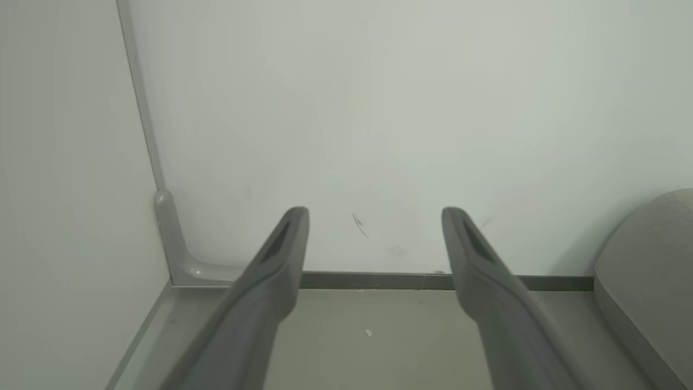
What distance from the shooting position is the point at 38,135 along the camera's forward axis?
1.150 feet

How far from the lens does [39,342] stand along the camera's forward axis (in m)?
0.37

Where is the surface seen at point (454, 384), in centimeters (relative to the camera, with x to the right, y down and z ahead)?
(18.7, 32.6, 58.2)

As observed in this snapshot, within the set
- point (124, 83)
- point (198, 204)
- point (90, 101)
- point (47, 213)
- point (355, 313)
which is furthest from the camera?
point (355, 313)

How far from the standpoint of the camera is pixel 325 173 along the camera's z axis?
0.60 meters

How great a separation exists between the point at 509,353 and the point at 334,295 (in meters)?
0.70

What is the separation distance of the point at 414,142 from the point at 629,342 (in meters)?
0.56

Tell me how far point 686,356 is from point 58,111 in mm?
902

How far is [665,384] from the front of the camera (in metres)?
0.51

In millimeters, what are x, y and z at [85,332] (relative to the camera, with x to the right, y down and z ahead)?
(-315, 166, 439)

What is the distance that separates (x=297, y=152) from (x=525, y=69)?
393mm

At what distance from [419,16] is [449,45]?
0.06 meters

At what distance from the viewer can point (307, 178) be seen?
604mm

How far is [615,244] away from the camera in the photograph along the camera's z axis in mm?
617

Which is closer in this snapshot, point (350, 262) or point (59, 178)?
point (59, 178)

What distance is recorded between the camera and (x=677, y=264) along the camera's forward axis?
19.17 inches

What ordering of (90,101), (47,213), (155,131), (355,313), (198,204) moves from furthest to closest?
(355,313)
(198,204)
(155,131)
(90,101)
(47,213)

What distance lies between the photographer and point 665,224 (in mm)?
518

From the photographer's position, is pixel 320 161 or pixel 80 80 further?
pixel 320 161

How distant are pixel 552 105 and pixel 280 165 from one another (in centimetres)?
47.1

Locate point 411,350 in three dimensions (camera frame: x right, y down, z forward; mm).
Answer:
(121, 287, 633)

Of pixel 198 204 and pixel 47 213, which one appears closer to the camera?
pixel 47 213

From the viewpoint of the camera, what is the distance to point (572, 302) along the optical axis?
0.74 m
